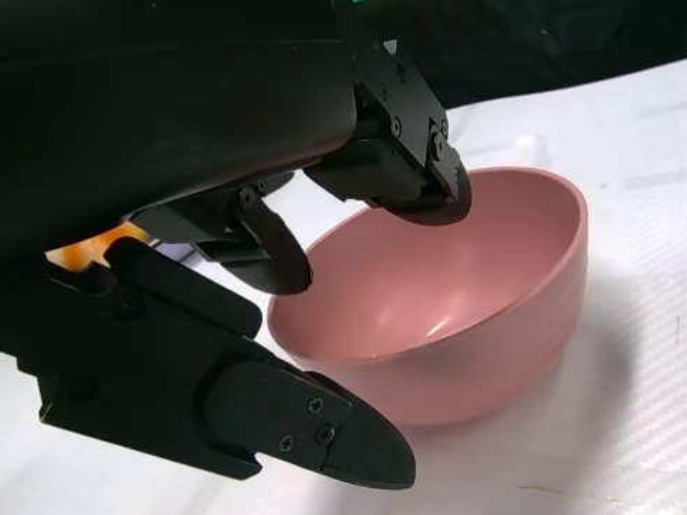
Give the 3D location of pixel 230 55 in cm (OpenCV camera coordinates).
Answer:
(-1.5, -2.7, 7.8)

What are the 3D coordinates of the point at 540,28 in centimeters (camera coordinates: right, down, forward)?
(22.3, -25.8, 63.1)

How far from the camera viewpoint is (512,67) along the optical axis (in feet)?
2.184

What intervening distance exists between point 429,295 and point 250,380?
162mm

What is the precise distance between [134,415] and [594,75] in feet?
2.146

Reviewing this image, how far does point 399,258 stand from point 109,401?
0.183m

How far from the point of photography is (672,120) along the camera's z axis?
326 mm

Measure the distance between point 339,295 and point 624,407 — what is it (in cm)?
12.4

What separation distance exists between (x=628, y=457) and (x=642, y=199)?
0.509ft

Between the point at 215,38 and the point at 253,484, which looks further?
the point at 253,484

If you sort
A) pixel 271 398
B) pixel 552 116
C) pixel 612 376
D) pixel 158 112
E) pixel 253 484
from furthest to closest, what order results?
pixel 552 116, pixel 253 484, pixel 612 376, pixel 271 398, pixel 158 112

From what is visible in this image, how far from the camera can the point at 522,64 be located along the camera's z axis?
0.658m

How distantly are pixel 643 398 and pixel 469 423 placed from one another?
5.8 centimetres

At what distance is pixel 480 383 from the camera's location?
6.66 inches

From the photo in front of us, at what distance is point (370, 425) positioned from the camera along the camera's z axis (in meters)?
0.120

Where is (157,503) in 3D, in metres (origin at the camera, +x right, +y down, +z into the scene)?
(-0.078, 0.103, 0.232)

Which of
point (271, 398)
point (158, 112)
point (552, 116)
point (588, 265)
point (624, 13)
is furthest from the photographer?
point (624, 13)

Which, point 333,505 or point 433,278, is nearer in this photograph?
point 333,505

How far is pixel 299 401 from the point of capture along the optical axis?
0.110m

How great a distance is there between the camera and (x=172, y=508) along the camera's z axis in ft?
0.739

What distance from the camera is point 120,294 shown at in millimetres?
93

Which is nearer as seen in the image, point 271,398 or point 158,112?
point 158,112

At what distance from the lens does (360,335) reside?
0.246m
